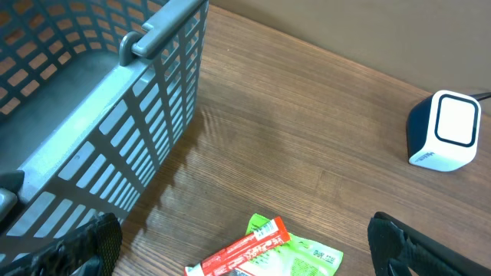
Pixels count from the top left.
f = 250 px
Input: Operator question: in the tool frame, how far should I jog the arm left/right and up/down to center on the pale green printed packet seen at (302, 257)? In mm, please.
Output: Right by 80 mm, then down by 231 mm
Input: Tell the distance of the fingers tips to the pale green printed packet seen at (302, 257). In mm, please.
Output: 296 mm
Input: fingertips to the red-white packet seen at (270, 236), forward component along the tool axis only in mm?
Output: 176 mm
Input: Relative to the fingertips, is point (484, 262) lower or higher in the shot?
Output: Lower
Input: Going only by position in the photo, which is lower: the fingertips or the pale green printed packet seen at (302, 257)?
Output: The pale green printed packet seen at (302, 257)
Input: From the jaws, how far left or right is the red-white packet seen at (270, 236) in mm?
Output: Right by 34 mm
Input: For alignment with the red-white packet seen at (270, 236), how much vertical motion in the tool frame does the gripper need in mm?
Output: Down by 198 mm
